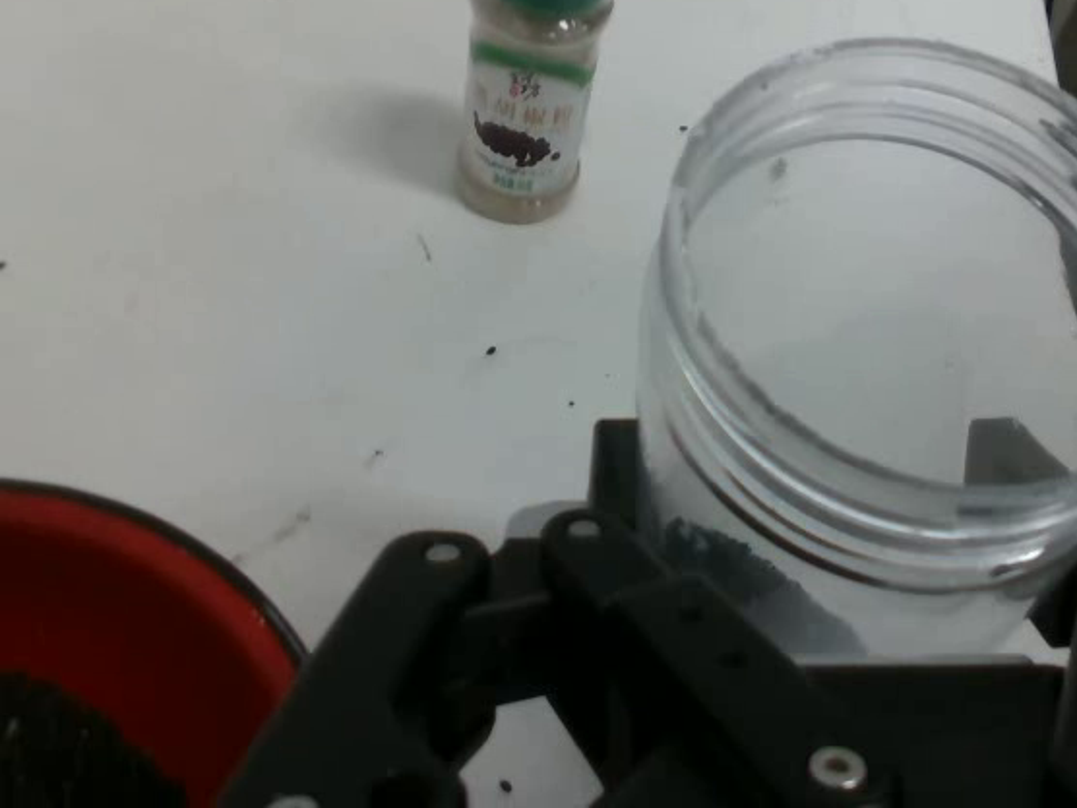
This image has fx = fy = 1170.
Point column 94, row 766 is 0.017 meters above the table.
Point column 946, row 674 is 0.164 meters above the table.
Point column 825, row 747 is 0.181 meters above the table.
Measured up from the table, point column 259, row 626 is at 0.061 meters.
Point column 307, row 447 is 0.000 meters above the table.
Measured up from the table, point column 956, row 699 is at 0.167 meters.
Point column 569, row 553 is 0.148 meters above the table.
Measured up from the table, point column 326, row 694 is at 0.161 meters.
